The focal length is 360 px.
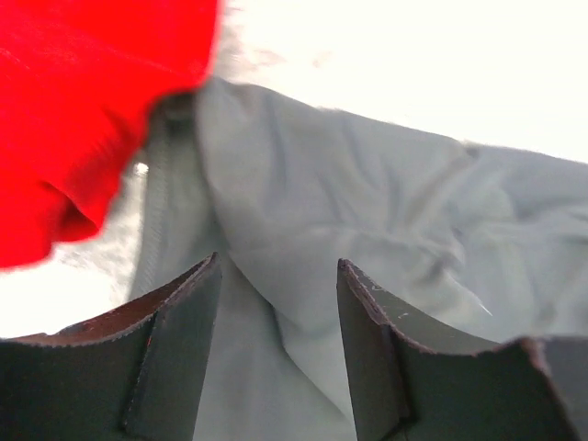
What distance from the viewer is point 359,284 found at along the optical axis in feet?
0.366

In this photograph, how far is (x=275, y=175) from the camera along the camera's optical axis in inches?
9.02

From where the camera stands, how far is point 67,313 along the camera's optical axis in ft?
0.628

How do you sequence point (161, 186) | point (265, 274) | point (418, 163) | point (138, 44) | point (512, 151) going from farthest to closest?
point (512, 151) > point (418, 163) > point (265, 274) > point (161, 186) > point (138, 44)

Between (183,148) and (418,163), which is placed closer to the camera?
(183,148)

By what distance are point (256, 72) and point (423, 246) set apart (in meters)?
0.174

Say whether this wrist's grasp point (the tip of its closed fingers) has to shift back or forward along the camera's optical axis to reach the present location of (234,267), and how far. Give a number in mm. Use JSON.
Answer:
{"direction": "forward", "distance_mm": 73}

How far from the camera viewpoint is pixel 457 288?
0.290 meters

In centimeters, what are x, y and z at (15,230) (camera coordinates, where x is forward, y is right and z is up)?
(11.9, -9.3, -0.2)

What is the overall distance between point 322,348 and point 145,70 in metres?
0.199

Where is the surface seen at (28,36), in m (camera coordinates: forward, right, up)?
(0.113, -0.084, 0.059)

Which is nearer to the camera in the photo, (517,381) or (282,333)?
(517,381)

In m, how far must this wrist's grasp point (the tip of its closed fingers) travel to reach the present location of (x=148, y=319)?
0.072

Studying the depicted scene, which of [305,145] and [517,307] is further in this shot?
[517,307]

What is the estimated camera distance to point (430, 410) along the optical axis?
57mm

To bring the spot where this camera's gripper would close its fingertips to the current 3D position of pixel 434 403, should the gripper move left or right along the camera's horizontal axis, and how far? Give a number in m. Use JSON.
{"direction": "right", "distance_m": 0.028}

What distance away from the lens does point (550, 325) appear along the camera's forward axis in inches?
13.19

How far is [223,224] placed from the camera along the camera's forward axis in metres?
0.216

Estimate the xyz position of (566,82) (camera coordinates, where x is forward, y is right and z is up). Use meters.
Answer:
(0.325, 0.250, 0.129)

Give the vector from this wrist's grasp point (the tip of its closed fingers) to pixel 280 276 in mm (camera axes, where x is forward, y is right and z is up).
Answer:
(83, -2, -17)

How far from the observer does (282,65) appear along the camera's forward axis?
227mm

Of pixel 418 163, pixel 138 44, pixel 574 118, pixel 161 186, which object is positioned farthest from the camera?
pixel 574 118

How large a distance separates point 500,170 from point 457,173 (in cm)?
4.7

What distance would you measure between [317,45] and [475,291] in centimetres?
22.9

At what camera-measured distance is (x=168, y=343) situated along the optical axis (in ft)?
0.291

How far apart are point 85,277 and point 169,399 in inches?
5.20

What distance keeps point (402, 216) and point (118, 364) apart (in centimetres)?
23.4
